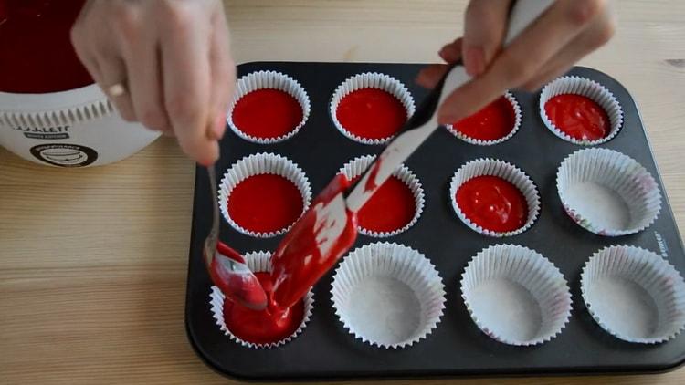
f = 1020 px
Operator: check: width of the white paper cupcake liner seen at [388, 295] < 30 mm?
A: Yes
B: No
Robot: B: No
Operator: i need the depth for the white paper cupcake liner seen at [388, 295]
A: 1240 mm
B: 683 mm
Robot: B: 683 mm
